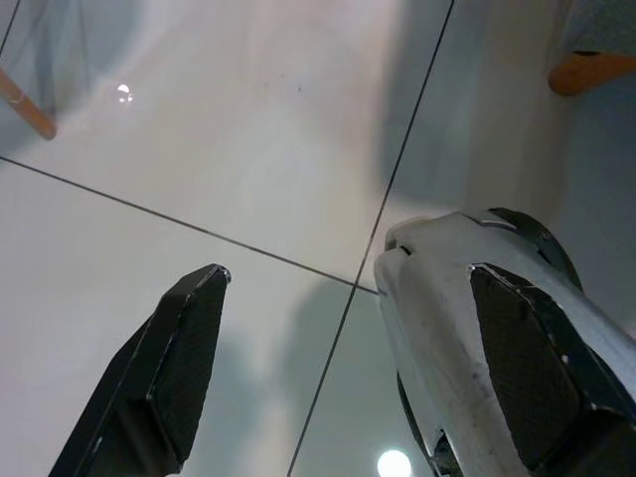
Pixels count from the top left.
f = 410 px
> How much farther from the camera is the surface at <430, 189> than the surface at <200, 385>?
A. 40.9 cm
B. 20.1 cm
A.
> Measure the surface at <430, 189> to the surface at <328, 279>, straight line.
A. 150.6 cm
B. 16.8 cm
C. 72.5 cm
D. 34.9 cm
B.
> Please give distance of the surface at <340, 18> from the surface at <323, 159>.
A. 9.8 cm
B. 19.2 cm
B.
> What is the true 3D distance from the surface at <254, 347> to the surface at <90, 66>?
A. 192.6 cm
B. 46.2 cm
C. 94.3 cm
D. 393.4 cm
B.
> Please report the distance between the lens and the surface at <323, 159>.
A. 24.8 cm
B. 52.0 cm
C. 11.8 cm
B.
